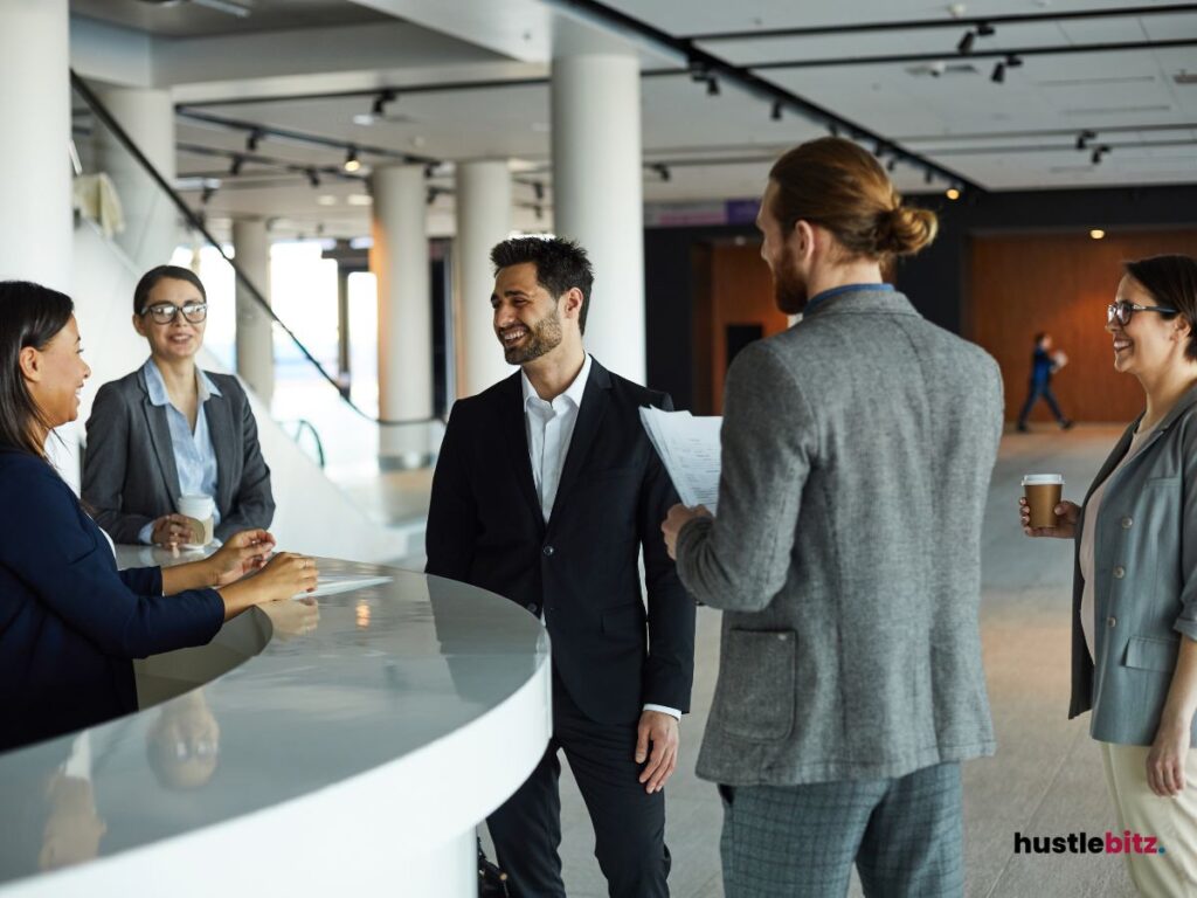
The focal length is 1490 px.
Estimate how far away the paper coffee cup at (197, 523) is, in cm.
372.7
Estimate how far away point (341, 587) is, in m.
3.009
